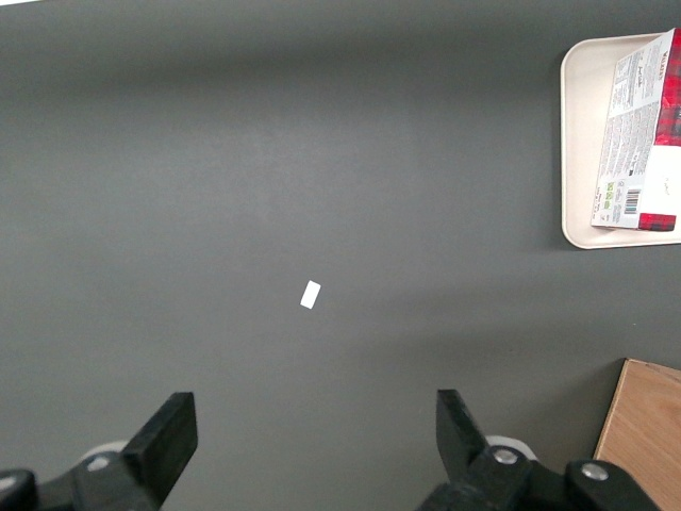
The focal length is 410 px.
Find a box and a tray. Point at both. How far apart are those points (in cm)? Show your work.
Box: pixel (640, 170), depth ≈ 44.6 cm
Tray: pixel (587, 69), depth ≈ 51.2 cm
Difference across the image ≈ 14.2 cm
Depth difference = 51.2 - 44.6 = 6.6 cm
Total distance = sqrt(difference across the image^2 + depth difference^2) = sqrt(14.2^2 + 6.6^2) = 15.7 cm
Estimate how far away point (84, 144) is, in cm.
54.7
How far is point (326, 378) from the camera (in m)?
0.584
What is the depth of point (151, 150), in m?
0.546
